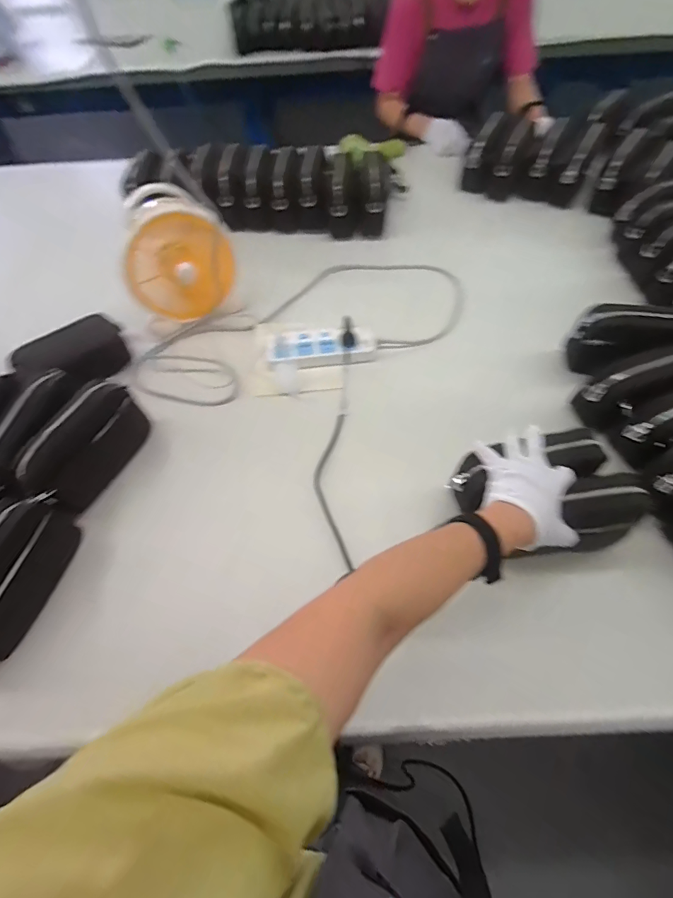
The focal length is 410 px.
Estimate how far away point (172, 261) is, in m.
0.71
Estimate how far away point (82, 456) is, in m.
0.61
